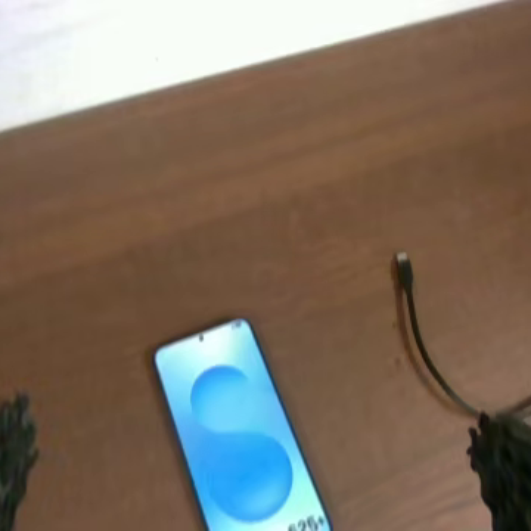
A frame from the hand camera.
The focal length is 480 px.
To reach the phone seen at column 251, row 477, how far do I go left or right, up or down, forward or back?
0.008 m to the left, 0.194 m down, 0.153 m forward.
